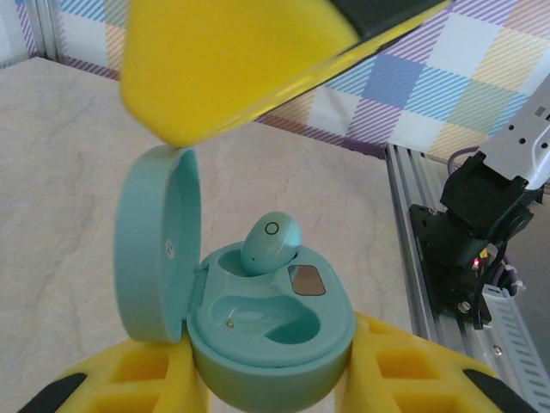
1. closest to cam between the seated earbud @ <271, 240> and the lid @ <153, 249>?
A: the seated earbud
B: the lid
B
2. Give the depth of point <452, 179> relative to the camera.
A: 182 mm
B: 124 mm
C: 391 mm
D: 267 mm
C
3. Which of these two is further from the camera: the black arm mount @ <468, 227>, point <302, 378>?
A: point <302, 378>
B: the black arm mount @ <468, 227>
B
4. Point <436, 167> from the seated earbud @ <271, 240>, distance?
A: 171 mm
B: 673 mm
C: 339 mm
B
